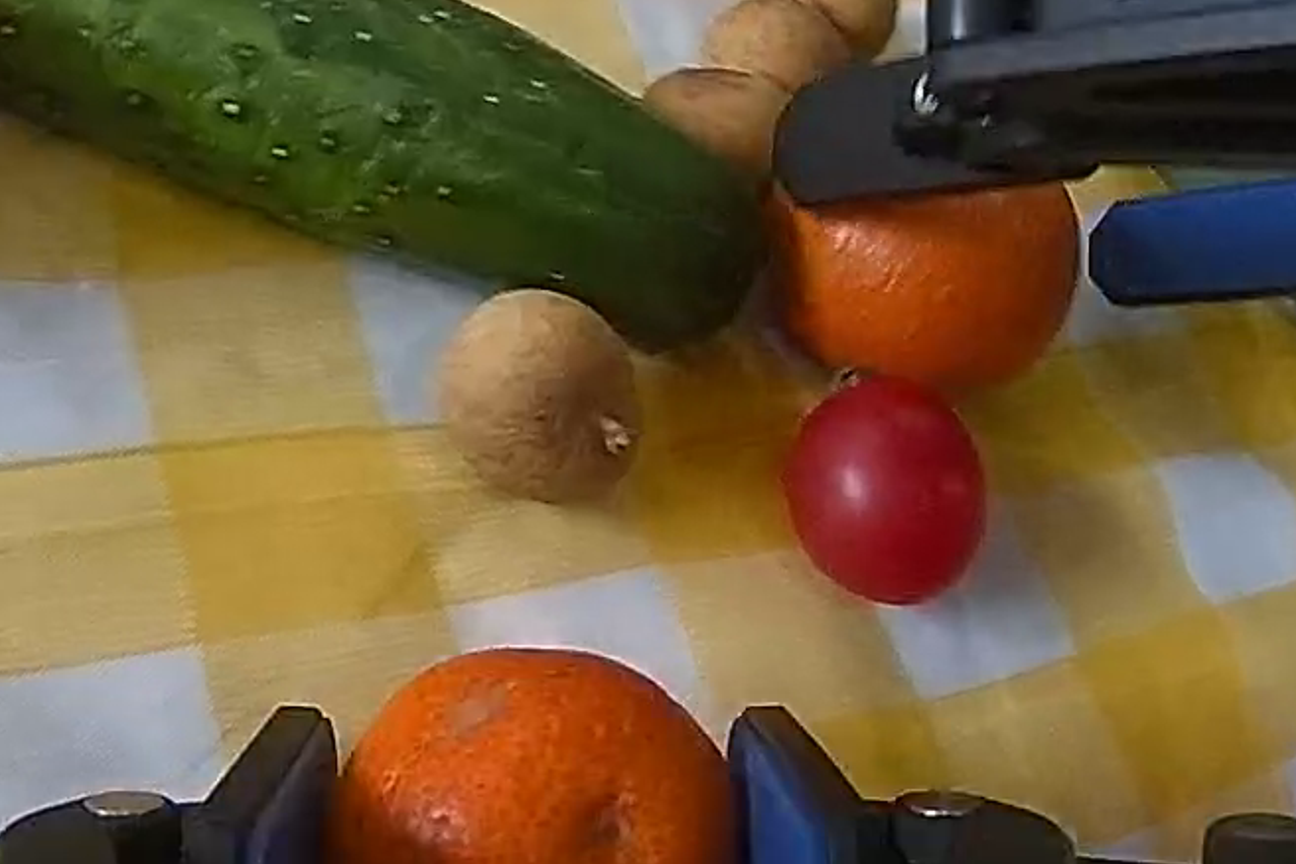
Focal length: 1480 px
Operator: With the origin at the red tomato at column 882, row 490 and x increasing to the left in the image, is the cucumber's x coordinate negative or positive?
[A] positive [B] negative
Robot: A
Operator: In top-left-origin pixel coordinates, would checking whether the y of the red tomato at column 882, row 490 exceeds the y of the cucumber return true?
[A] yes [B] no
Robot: A
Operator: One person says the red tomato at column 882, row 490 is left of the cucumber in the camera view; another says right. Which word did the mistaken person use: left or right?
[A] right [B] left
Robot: B
